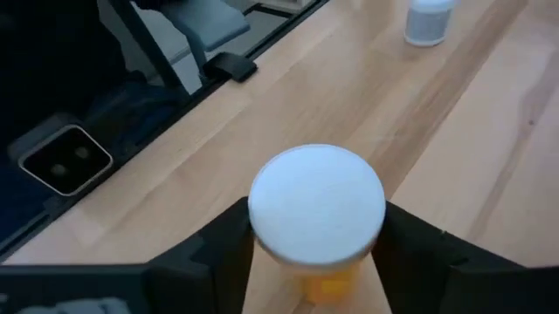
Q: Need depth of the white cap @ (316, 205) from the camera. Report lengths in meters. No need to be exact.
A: 0.09m.
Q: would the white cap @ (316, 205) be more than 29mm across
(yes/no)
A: Yes.
